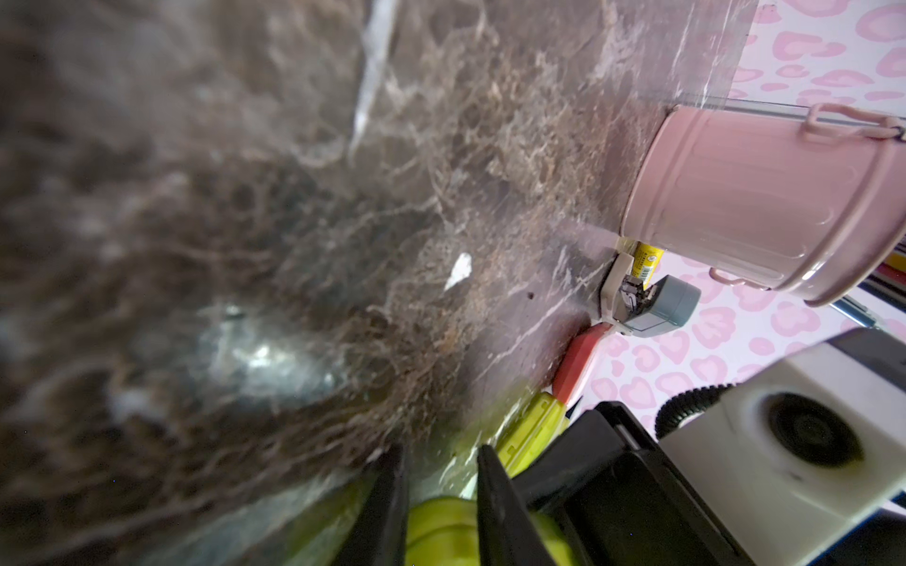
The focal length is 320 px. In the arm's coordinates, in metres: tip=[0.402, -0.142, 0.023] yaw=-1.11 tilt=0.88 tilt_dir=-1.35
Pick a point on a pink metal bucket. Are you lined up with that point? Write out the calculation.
Pink metal bucket: pixel (775, 199)
Where the gripper would land if it went straight down: (416, 436)
Error right in the image: about 0.207 m
Error up in the image: about 0.027 m
Image right, in the arm's axes = (cos(yaw), sin(yaw)) = (cos(-1.11), sin(-1.11)) = (0.445, -0.896)
Image up, in the arm's axes = (-sin(yaw), cos(yaw)) = (0.896, 0.445)
Move = error right * image right + error up * image up = 0.207 * (0.445, -0.896) + 0.027 * (0.896, 0.445) = (0.116, -0.173) m
New position = tip + move = (0.402, -0.142) + (0.116, -0.173) = (0.518, -0.315) m
Distance to move = sqrt(0.116^2 + (-0.173)^2) = 0.208 m
Lined up (within 0.02 m)? 0.208 >= 0.02, so no
